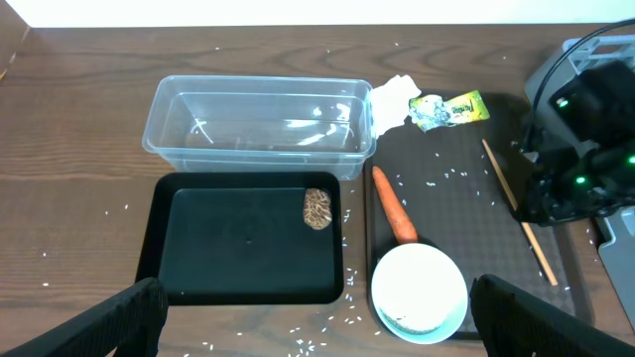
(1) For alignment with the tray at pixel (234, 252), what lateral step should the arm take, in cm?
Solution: To be in line with the tray at pixel (234, 252), the fingertips should slide 12.4 centimeters left.
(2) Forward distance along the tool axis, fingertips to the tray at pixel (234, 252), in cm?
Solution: Ignoring sideways offset, the tray at pixel (234, 252) is ahead of the fingertips along the tool axis by 30.2 centimeters.
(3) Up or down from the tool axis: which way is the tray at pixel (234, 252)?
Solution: For pointing at the tray at pixel (234, 252), the required vertical shift in the gripper's own frame is down.
